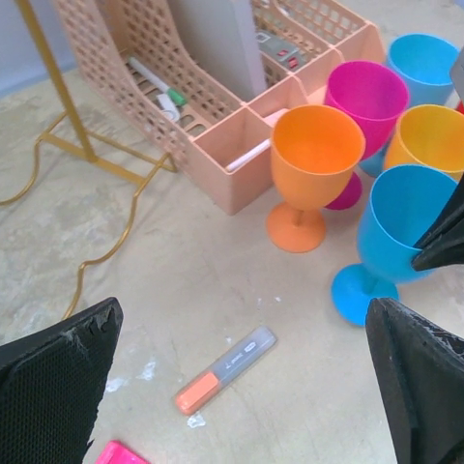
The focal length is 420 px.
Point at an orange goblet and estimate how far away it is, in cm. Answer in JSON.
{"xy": [317, 139], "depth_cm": 42.3}
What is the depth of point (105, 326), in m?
0.130
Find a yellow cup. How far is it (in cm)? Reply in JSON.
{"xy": [431, 142], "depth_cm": 43.0}
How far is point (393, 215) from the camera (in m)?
0.374
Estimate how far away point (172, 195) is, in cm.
52.8
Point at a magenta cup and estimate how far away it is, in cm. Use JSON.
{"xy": [368, 92], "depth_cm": 44.5}
